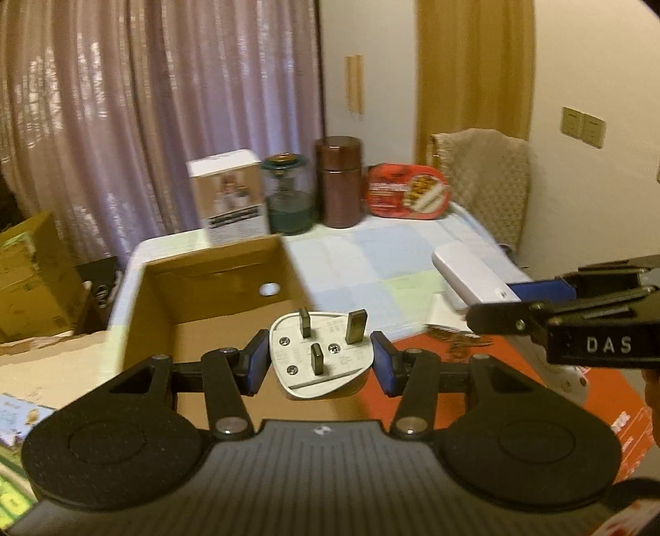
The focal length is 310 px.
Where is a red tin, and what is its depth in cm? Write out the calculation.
Position in the image: (406, 192)
Edge pixels: (406, 219), (409, 164)
Size in pixels = √((409 − 406)² + (219 − 164)²) = 55 px
Actual size ≈ 13.0 cm
Distance = focal length × actual size / size in pixels = 310 × 13.0 / 55 = 73.3 cm
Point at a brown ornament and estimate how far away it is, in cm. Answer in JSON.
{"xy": [458, 343], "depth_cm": 40.4}
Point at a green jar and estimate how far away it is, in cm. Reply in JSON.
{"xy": [286, 193], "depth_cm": 62.9}
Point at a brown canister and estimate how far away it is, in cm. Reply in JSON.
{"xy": [338, 180], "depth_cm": 64.5}
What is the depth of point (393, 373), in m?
0.105
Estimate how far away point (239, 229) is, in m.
0.617
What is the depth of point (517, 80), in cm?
71.8
